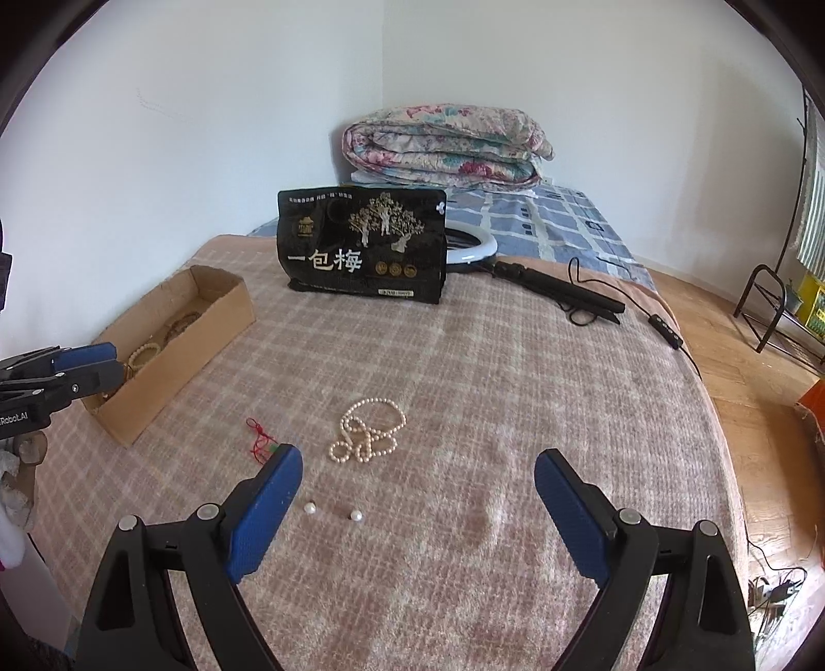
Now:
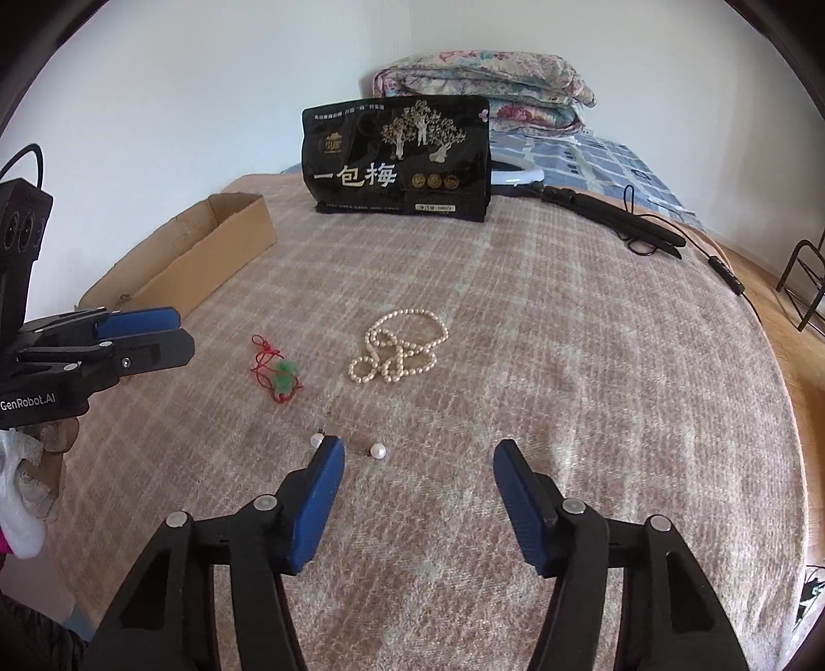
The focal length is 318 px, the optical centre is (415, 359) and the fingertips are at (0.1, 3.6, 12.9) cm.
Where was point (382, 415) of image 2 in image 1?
[357, 488]
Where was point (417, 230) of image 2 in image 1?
[380, 316]
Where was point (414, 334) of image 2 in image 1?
[378, 420]
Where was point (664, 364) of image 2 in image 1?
[588, 433]
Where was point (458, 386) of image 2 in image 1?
[413, 465]
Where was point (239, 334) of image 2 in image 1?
[233, 414]
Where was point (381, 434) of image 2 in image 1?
[357, 502]
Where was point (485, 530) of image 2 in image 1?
[437, 569]
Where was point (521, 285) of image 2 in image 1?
[467, 372]
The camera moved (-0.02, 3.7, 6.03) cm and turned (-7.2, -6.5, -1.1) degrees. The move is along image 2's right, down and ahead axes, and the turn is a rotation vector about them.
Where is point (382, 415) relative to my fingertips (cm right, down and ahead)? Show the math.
Same point in image 1: (357, 488)
Lens distortion: too large to triangulate
Estimated depth ≈ 18.5 cm
Right of the camera = (x - centre x) · depth / focal length = (382 - 415) · 18.5 / 318 = -1.9 cm
Down from the camera = (y - centre y) · depth / focal length = (415 - 359) · 18.5 / 318 = 3.3 cm
Offset = (right, down, depth) - fingertips = (-1.9, 3.3, 18.5) - (0.1, 3.6, 12.9) = (-2.0, -0.3, 5.6) cm
Between the fingers? no
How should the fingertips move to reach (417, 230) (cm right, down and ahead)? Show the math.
Same point in image 1: (380, 316)
Lens distortion: too large to triangulate
Estimated depth ≈ 32.9 cm
Right of the camera ≈ 0.2 cm
Down from the camera ≈ -14.0 cm
Offset = (right, down, depth) - fingertips = (0.2, -14.0, 32.9) - (0.1, 3.6, 12.9) = (0.1, -17.6, 20.0) cm
Between the fingers? no
